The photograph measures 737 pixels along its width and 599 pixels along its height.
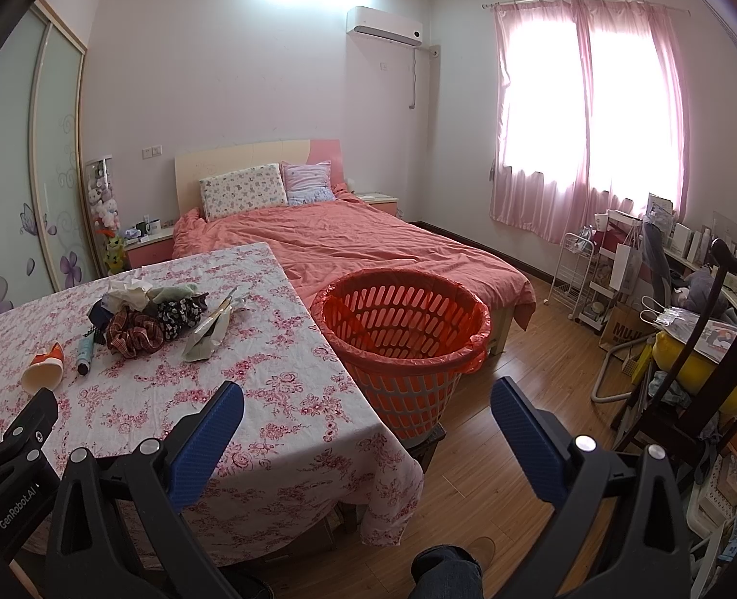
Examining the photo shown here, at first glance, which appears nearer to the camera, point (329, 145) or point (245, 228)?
point (245, 228)

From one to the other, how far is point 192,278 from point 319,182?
2074 millimetres

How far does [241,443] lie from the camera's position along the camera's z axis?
0.727 ft

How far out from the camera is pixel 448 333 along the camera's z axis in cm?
54.8

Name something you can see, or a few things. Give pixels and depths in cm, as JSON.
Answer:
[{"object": "orange basket", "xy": [402, 339], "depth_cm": 62.1}]

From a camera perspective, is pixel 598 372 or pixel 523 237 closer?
pixel 598 372

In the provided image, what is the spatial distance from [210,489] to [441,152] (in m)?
3.323

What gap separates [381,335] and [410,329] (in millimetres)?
61

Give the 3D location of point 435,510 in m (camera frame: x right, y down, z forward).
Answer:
(0.206, 0.653, 0.739)

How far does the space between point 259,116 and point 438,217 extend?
83.70 inches

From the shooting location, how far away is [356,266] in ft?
3.971

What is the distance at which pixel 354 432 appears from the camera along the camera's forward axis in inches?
9.65

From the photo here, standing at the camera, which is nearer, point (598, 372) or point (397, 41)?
point (598, 372)

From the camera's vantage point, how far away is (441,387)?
40.0 centimetres

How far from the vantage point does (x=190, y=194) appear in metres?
1.922

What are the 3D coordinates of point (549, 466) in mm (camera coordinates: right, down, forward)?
(51, 47, 63)

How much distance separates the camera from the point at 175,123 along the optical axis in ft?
5.495

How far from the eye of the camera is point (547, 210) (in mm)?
2015
